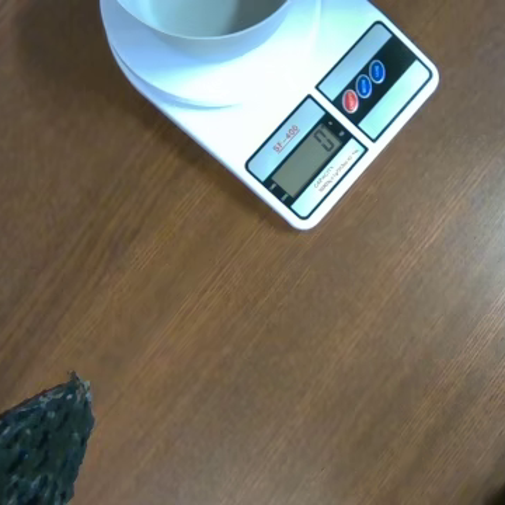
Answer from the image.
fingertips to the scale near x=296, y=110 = 1.0 cm left, then 2.4 cm up, then 24.8 cm forward.
